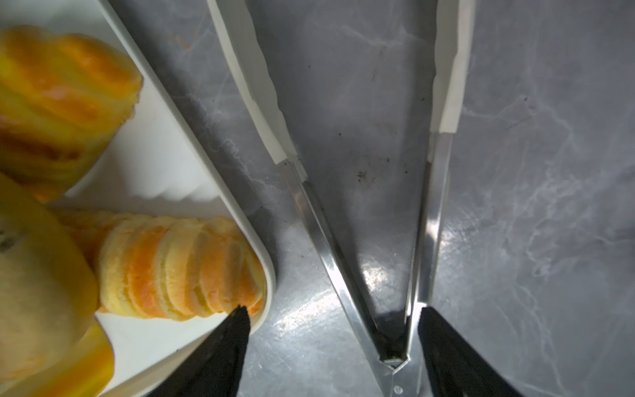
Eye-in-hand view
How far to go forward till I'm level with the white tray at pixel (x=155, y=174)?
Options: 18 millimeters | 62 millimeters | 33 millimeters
62 millimeters
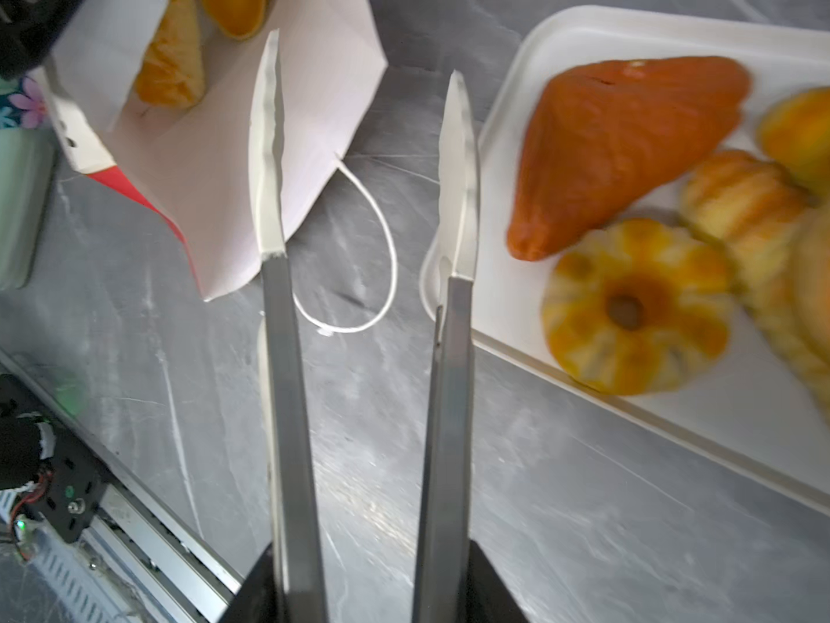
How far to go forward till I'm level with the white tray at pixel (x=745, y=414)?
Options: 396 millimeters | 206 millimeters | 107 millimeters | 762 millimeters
107 millimeters
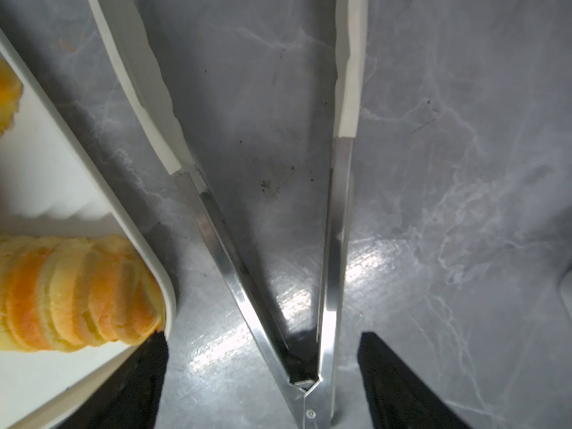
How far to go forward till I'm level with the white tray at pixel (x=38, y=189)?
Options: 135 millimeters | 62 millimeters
62 millimeters
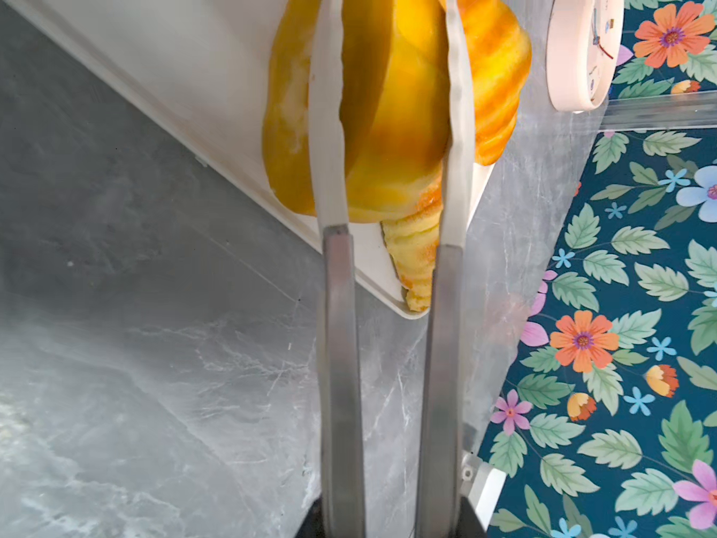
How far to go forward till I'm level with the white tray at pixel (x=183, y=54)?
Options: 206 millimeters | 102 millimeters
102 millimeters
